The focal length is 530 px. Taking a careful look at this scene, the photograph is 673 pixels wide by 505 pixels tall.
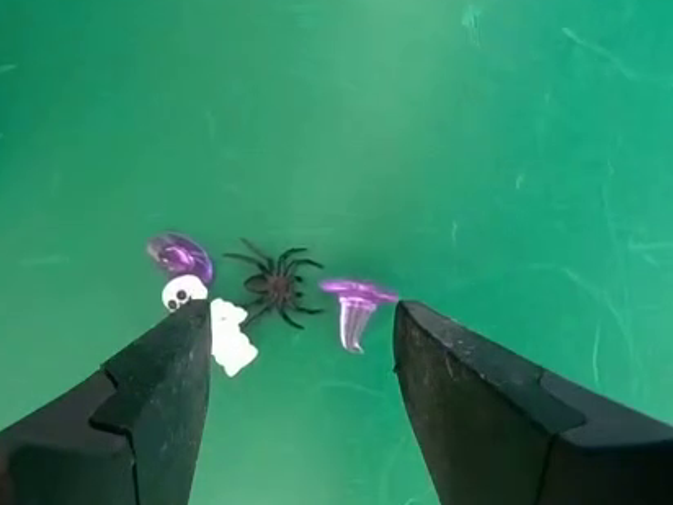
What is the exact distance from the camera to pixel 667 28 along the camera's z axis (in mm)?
179

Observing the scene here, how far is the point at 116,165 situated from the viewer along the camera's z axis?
6.90 inches

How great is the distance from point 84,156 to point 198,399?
123 millimetres

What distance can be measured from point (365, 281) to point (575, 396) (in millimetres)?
102

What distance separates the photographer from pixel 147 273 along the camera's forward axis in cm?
17.2

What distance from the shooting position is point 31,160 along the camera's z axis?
175mm

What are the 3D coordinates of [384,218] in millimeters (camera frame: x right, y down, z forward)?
(15, -11, 174)

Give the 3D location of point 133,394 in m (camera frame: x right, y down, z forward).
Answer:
(-0.026, 0.018, 0.065)

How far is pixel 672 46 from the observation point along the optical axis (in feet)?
0.585

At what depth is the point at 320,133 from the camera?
6.93 inches

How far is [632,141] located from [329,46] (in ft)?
0.327

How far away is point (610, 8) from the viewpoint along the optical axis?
0.589 ft

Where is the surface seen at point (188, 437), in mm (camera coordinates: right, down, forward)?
(-24, 30, 83)

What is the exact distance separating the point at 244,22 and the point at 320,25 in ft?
0.088

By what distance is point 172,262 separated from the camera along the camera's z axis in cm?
17.1

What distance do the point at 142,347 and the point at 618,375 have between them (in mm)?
146

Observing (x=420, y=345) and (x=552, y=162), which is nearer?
(x=420, y=345)

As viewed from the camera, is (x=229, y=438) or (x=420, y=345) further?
(x=229, y=438)

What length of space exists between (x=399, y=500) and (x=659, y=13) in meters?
0.172

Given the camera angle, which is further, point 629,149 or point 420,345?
point 629,149

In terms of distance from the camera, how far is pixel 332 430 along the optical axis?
0.168m
